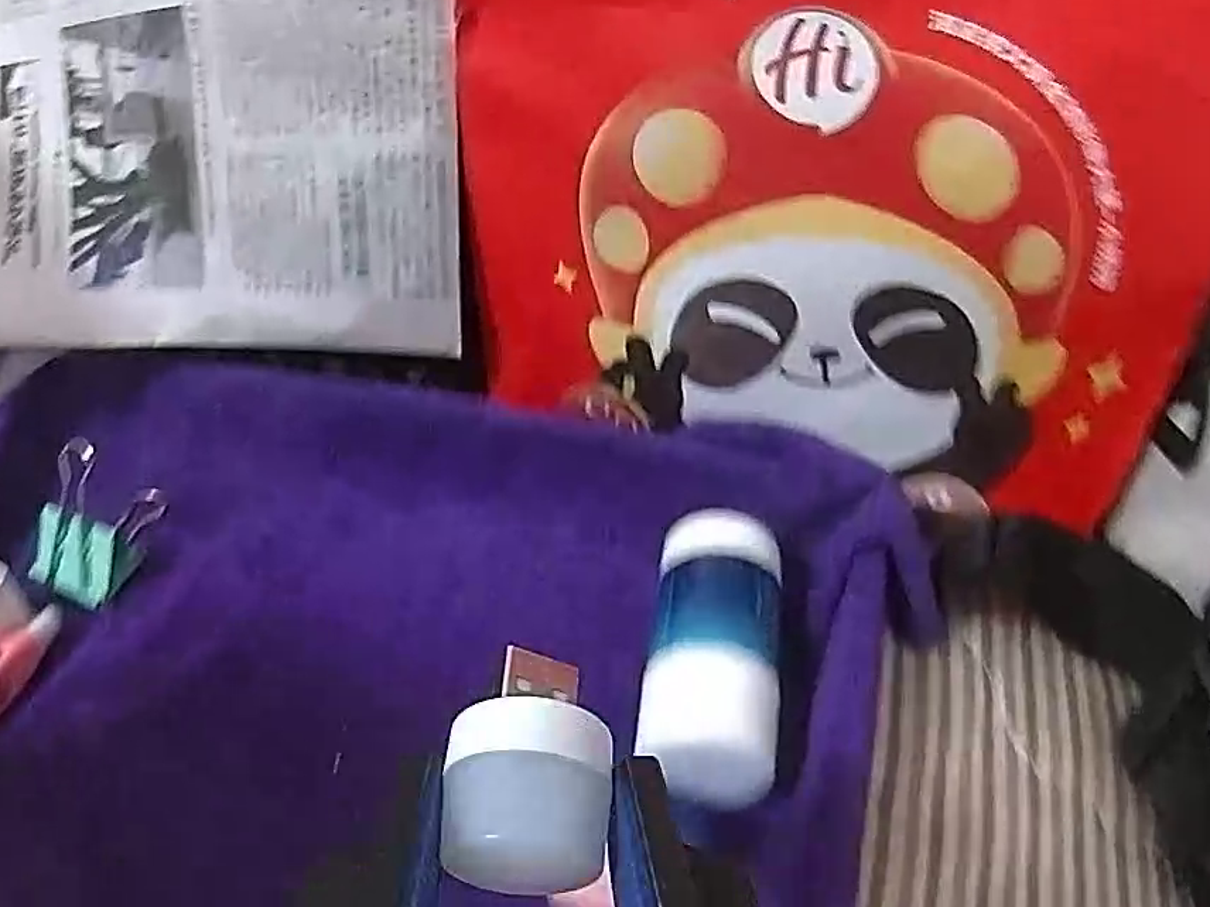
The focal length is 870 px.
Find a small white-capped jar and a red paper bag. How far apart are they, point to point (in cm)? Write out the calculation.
Small white-capped jar: at (523, 796), depth ≈ 10.9 cm
Red paper bag: at (864, 68), depth ≈ 18.5 cm
Difference in the image plane ≈ 17.8 cm
Depth difference = 18.5 − 10.9 = 7.6 cm
Distance = √(difference in the image plane² + depth difference²) = √(17.8² + 7.6²) = 19.4 cm
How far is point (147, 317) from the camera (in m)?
0.293
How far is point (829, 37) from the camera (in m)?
0.183
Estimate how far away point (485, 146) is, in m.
0.238
